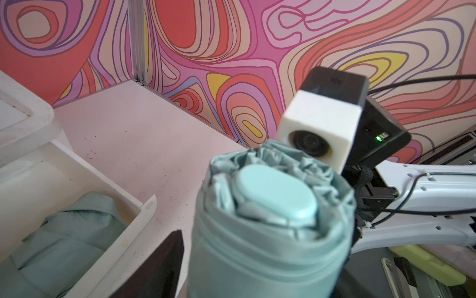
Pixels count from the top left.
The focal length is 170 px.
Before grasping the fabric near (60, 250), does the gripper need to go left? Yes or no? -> yes
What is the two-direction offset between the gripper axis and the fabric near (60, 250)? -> 15.8 cm to the left, 5.5 cm down
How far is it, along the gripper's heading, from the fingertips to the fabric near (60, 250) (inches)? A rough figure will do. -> approx. 1 inch
